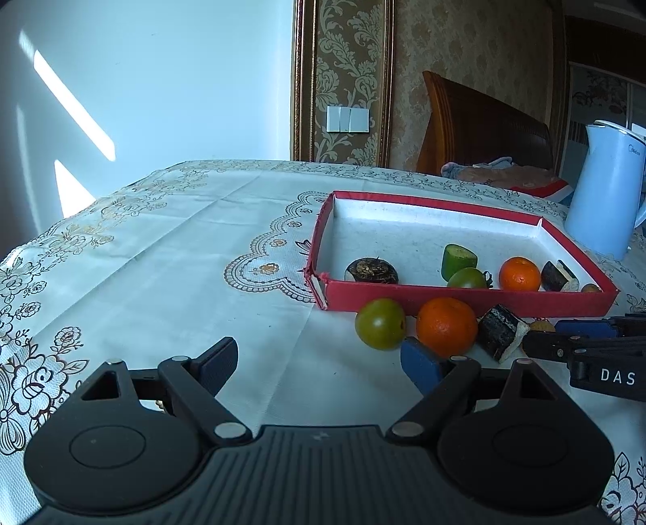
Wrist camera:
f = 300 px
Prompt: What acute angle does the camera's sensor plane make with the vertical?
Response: around 30°

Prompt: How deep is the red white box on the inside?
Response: around 1.2 inches

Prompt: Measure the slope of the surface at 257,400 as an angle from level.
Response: around 0°

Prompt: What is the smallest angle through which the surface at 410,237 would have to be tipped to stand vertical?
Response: around 87°

